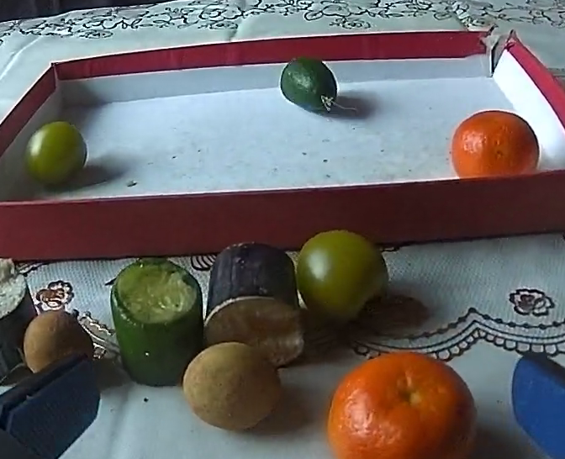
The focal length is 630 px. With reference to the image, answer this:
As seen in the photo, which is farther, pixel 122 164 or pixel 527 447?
pixel 122 164

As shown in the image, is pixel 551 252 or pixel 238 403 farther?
pixel 551 252

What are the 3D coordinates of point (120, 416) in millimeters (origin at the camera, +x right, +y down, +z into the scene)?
(-56, 65, 206)

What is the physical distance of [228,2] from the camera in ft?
2.002

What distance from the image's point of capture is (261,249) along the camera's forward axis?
229 mm

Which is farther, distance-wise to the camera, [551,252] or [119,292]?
[551,252]

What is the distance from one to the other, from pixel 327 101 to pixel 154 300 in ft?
0.671

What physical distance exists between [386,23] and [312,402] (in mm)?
418

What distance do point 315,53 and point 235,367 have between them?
10.78 inches

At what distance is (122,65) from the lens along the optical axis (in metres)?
0.411

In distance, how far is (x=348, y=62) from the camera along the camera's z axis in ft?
1.347

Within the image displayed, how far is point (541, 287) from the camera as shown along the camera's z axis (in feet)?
0.802

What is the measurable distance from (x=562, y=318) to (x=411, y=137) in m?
0.156

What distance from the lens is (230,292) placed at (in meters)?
0.209

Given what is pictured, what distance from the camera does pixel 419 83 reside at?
0.409 metres

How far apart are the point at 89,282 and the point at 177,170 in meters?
0.093

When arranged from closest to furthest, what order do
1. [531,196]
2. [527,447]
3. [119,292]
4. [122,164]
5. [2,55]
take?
[527,447], [119,292], [531,196], [122,164], [2,55]

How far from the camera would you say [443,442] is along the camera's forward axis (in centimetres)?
16.0

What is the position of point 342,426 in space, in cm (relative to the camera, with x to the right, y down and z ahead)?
(1.7, 5.6, 17.0)

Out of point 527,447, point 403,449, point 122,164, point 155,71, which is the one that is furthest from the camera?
point 155,71

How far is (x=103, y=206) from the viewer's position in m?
0.254

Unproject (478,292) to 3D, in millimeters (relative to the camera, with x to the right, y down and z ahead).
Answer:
(80, 26, 247)

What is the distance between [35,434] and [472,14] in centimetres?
55.3
